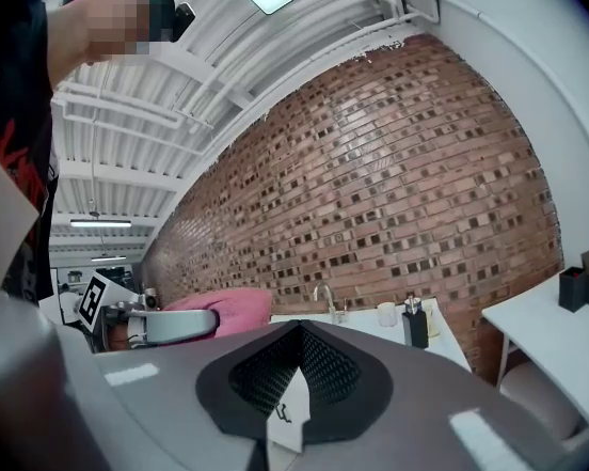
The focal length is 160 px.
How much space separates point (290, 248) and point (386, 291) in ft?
2.069

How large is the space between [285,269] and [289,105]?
1.295 meters

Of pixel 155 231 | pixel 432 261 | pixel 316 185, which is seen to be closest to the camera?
pixel 432 261

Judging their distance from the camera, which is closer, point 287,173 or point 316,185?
point 316,185

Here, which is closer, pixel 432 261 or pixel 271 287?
pixel 432 261

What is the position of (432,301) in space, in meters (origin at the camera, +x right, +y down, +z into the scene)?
(0.652, 0.309, 0.576)

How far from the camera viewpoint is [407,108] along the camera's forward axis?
2.172 feet

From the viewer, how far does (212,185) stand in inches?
65.51

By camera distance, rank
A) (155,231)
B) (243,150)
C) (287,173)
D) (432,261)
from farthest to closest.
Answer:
(155,231) → (243,150) → (287,173) → (432,261)

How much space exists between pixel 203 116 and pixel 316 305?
1912 mm

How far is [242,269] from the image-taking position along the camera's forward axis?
4.338 feet

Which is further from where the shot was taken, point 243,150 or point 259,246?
point 243,150

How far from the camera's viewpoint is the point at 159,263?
9.916ft

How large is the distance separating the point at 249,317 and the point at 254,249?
44.76 inches

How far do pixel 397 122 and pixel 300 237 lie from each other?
898 millimetres

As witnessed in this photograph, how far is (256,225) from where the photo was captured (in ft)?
4.080

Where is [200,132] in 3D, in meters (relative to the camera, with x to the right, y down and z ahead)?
(-1.206, -1.307, 1.717)

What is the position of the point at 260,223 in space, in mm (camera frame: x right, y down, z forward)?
(-256, -90, 1217)

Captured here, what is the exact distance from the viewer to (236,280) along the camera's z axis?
137.0 centimetres

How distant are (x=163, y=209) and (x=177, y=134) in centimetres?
225.4

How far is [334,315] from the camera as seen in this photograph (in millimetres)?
791

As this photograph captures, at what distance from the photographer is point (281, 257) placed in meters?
1.100

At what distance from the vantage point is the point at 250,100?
53.64 inches
